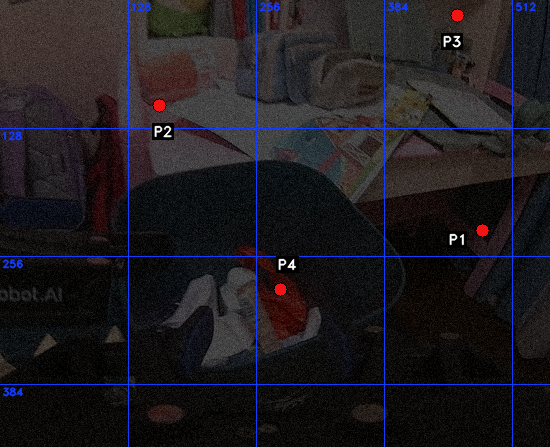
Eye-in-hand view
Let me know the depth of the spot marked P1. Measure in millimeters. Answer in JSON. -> {"value_mm": 1174}
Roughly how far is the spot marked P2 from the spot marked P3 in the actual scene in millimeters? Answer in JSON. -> {"value_mm": 1136}
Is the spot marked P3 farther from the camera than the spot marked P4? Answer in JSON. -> {"value": true}
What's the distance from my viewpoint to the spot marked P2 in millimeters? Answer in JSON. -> {"value_mm": 529}
